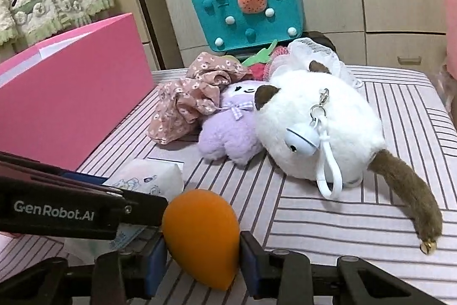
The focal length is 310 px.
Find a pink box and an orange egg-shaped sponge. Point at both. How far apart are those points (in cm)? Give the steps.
Pink box: pixel (54, 101), depth ≈ 25.0 cm
Orange egg-shaped sponge: pixel (201, 230), depth ≈ 14.3 cm
Gap in the image plane ≈ 15.7 cm
Depth gap = 25.0 - 14.3 = 10.7 cm
Total distance = √(gap in the image plane² + depth gap²) = √(15.7² + 10.7²) = 19.0 cm
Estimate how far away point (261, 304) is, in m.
0.137
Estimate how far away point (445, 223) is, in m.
0.139
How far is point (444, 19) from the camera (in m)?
0.749
